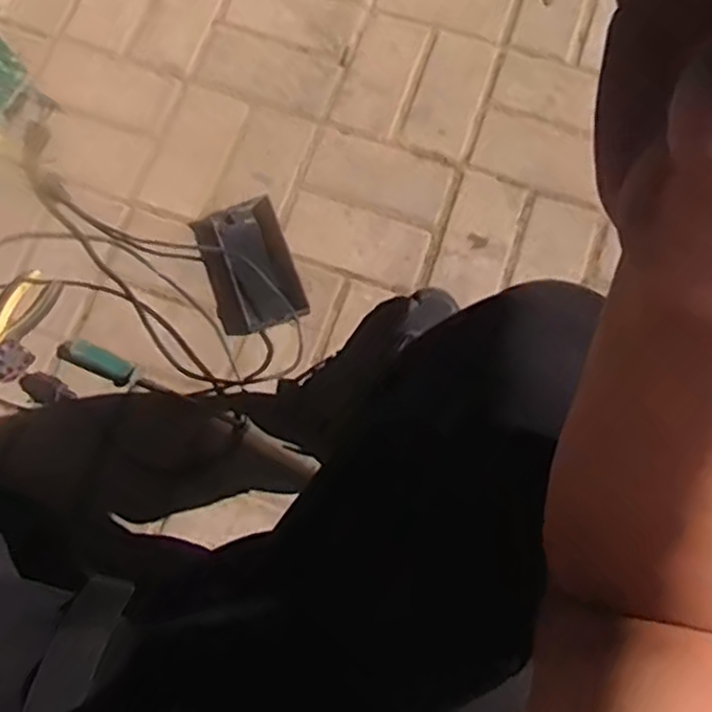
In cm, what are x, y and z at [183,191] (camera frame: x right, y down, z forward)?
(-22.5, -21.5, 94.0)

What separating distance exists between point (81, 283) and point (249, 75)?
368 millimetres

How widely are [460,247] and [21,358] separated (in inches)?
22.19

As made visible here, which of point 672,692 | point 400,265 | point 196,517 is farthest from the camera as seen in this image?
point 400,265

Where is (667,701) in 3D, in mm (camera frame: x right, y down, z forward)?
(121, 134, 280)

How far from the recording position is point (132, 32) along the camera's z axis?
1.009 meters

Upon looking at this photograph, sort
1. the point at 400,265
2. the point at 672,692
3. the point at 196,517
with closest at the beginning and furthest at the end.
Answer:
the point at 672,692 → the point at 196,517 → the point at 400,265

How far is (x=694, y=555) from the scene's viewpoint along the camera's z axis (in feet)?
0.882

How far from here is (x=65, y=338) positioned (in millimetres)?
899

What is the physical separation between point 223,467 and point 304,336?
0.182 m

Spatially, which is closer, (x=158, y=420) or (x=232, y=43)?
(x=158, y=420)

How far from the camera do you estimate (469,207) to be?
94.7cm

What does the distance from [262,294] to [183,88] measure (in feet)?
1.090

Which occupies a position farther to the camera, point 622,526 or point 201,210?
point 201,210

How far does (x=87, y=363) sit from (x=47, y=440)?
10.3cm

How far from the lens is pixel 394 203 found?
0.949 meters

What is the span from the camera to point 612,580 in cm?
31.3

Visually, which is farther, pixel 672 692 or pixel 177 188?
pixel 177 188

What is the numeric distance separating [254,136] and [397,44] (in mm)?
241

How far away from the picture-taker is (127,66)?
0.996 metres

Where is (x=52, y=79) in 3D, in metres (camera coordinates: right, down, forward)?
(-0.410, -0.375, 0.976)

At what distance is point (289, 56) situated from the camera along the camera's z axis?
1005mm

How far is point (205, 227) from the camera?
91.4cm
